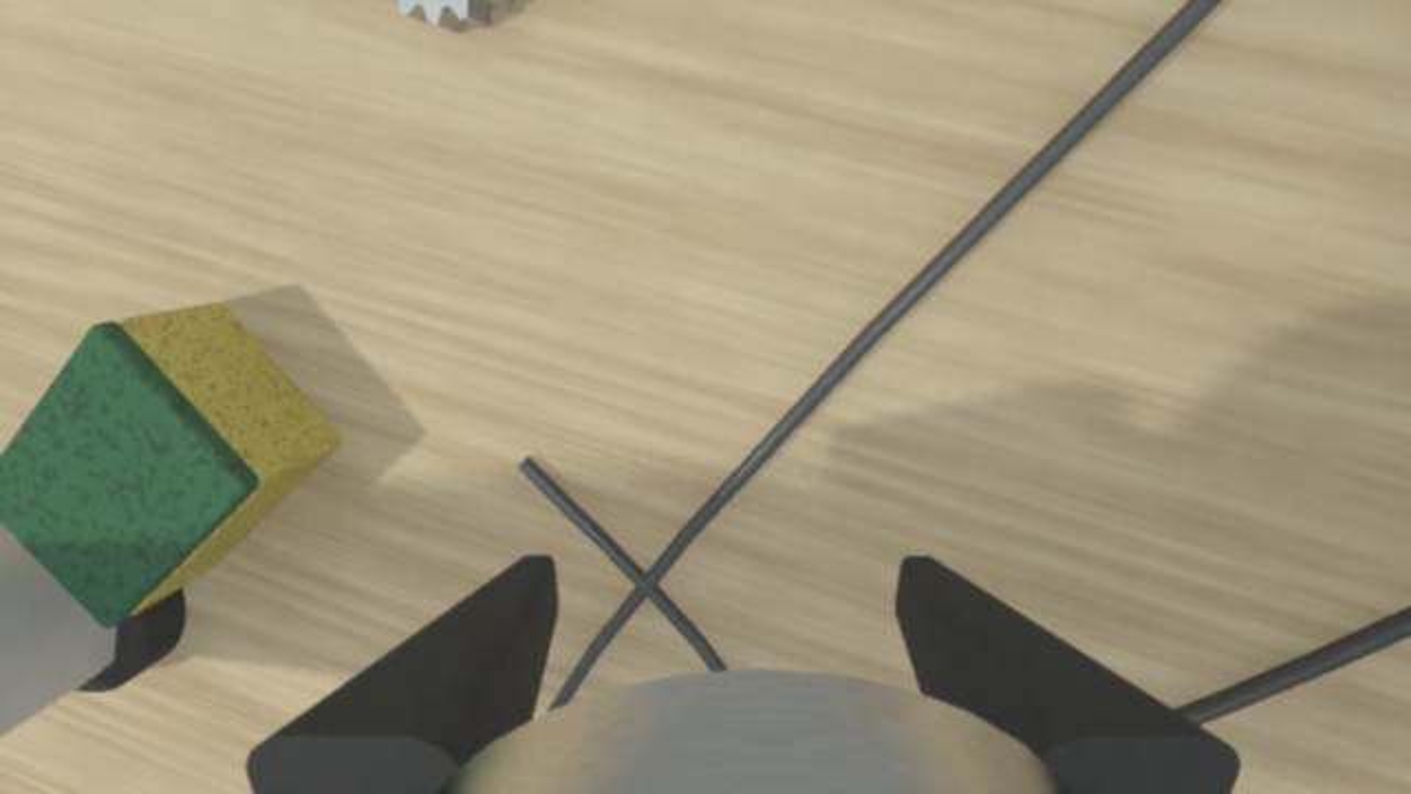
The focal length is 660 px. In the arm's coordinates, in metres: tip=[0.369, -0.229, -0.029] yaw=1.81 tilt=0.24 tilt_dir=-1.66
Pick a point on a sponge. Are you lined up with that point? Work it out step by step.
Sponge: at (155, 457)
Going straight down, the gripper lands at: (762, 478)
Gap right in the picture ≈ -0.169 m
Gap up in the picture ≈ 0.006 m
Picture right, in the arm's axes = (cos(yaw), sin(yaw)) = (cos(1.81), sin(1.81)) = (-0.237, 0.972)
Picture up, in the arm's axes = (-sin(yaw), cos(yaw)) = (-0.972, -0.237)
Move = gap right · picture right + gap up · picture up = -0.169 · (-0.237, 0.972) + 0.006 · (-0.972, -0.237) = (0.034, -0.166) m
New position = tip + move = (0.369, -0.229) + (0.034, -0.166) = (0.403, -0.395) m
Length of the move = √(0.034² + (-0.166)²) = 0.169 m
Lined up (within 0.02 m)? 0.169 ≥ 0.02, so no
